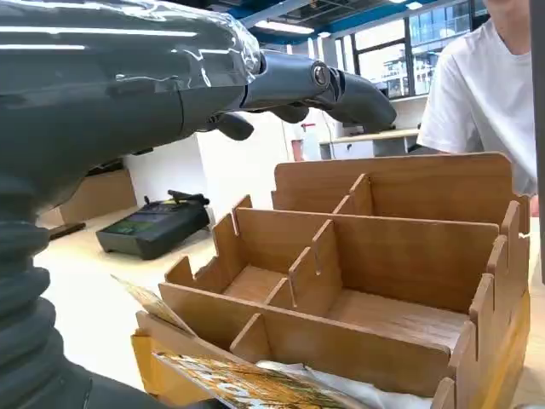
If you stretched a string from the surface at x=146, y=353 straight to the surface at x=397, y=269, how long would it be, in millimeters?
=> About 187 millimeters, straight-line.
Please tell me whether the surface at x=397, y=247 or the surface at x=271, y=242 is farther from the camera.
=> The surface at x=271, y=242 sits farther back.
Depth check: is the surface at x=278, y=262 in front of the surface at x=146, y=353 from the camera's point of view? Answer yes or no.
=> No
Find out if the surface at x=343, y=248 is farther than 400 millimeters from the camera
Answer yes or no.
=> No
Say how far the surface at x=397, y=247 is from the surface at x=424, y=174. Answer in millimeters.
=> It comes to 61 millimeters.
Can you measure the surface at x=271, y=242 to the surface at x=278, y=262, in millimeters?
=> I get 19 millimeters.
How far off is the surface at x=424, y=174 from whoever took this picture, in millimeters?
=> That's 254 millimeters.
